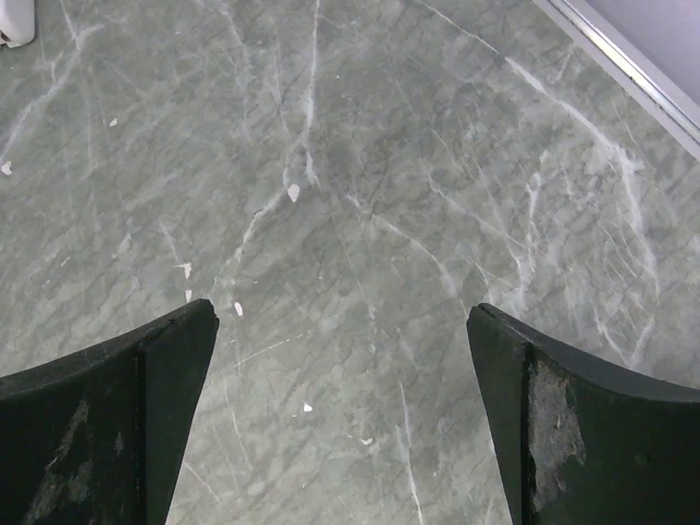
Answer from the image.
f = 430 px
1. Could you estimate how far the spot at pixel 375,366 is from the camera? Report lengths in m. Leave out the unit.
0.231
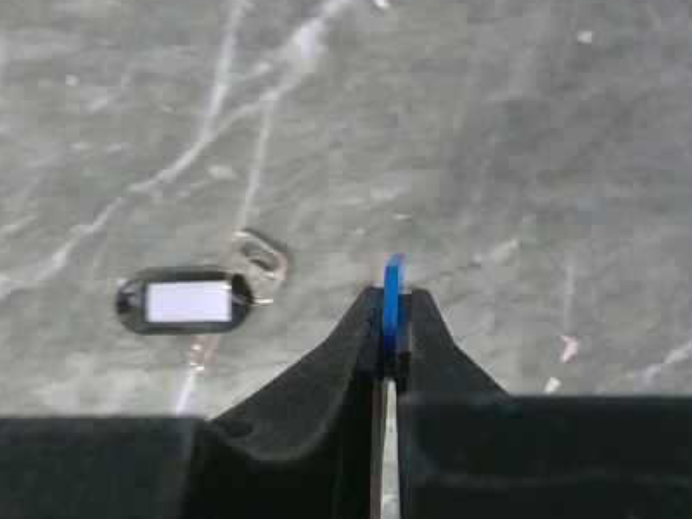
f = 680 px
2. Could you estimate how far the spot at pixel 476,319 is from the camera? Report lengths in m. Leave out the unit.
0.249
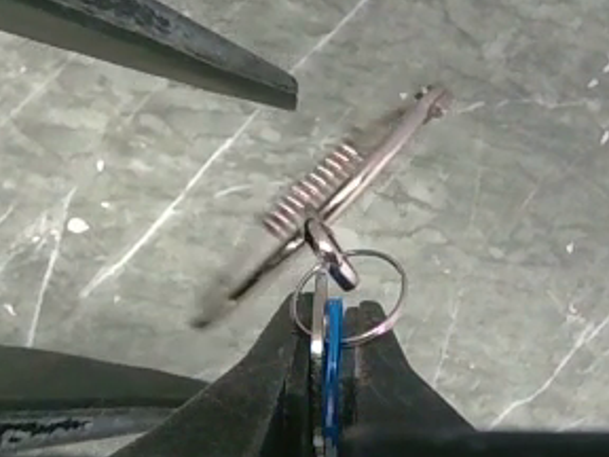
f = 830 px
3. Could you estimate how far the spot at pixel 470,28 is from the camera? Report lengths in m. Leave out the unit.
0.431
